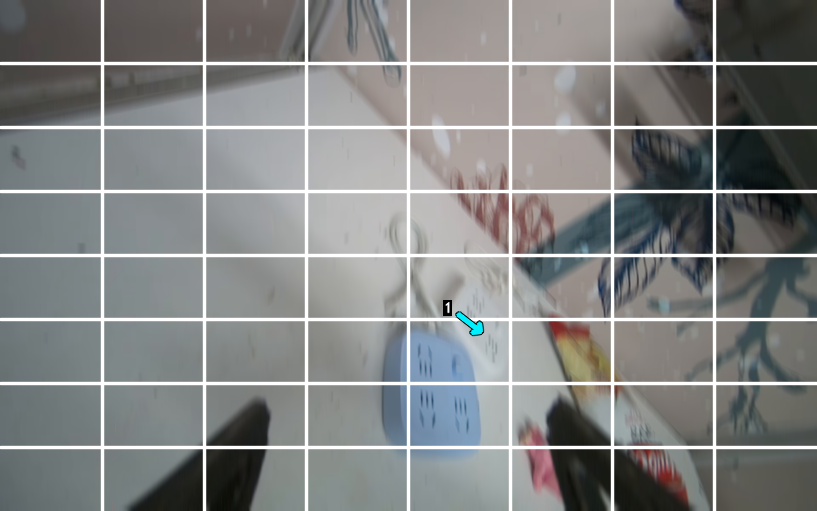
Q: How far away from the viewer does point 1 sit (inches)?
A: 13.7 in
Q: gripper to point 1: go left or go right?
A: right
